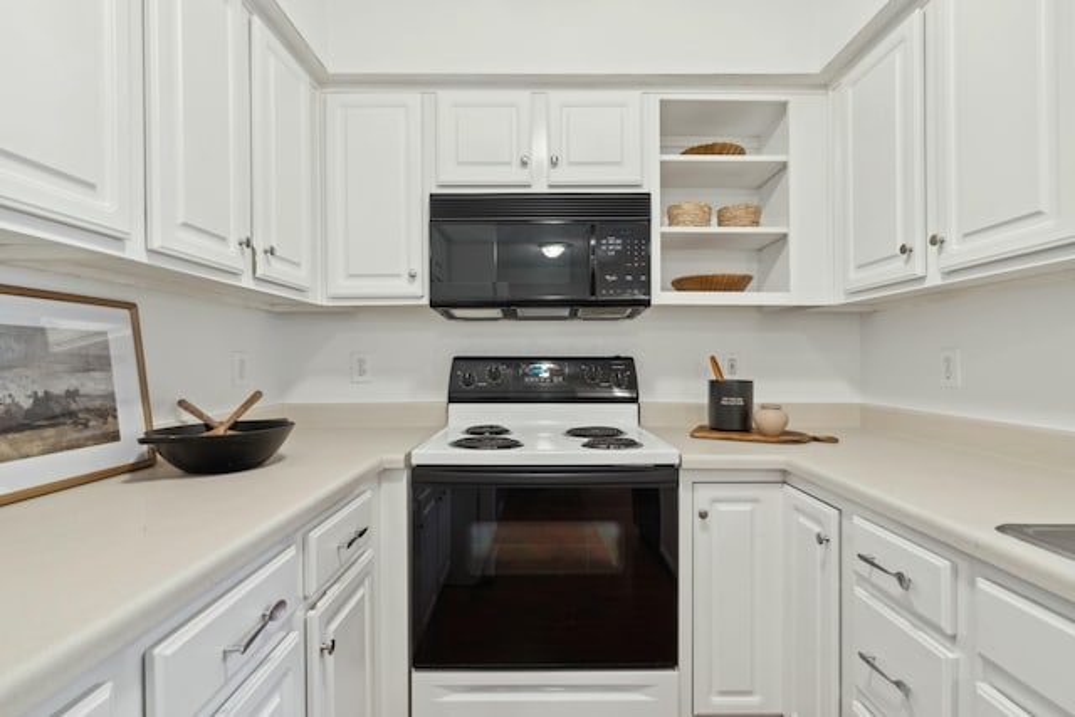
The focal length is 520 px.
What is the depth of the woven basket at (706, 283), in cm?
195.6
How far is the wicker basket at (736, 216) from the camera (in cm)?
196.8
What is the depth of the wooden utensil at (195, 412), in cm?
146.1
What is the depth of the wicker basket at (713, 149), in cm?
198.0
